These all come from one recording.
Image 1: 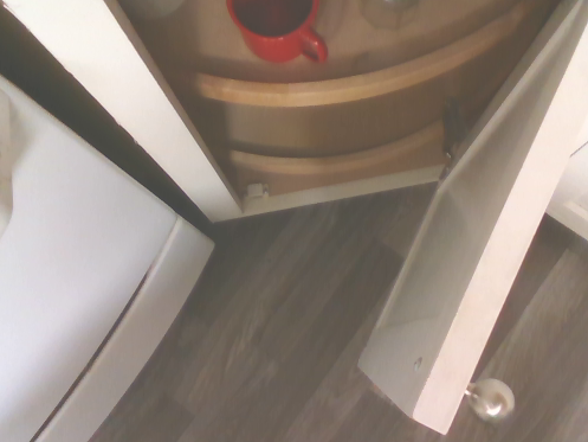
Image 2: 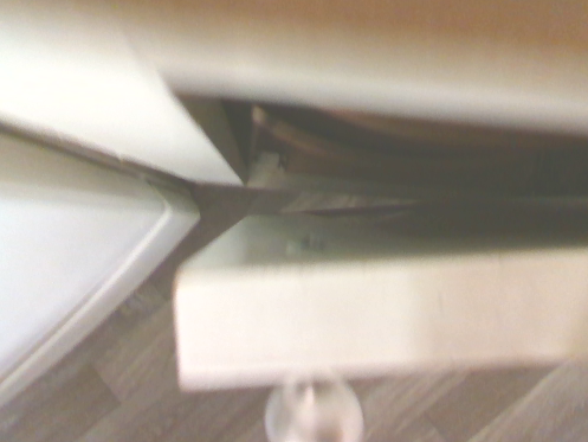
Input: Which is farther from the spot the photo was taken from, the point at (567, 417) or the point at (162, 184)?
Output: point at (567, 417)
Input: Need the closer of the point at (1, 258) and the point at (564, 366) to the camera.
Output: point at (1, 258)
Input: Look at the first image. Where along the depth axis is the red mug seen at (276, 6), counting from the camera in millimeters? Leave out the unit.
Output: 763
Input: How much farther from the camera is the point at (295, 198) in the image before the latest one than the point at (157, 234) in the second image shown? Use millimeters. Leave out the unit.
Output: 463
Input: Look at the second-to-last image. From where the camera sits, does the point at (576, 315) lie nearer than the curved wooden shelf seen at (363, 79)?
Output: no
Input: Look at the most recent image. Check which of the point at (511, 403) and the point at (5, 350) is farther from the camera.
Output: point at (511, 403)
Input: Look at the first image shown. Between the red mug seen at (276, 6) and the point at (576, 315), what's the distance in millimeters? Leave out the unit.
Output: 701
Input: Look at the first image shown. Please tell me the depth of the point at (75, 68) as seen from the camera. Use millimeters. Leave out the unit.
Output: 485
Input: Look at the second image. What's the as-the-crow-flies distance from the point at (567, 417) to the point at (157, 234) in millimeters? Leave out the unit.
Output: 627
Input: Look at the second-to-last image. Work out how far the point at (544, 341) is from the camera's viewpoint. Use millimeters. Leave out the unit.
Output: 1127
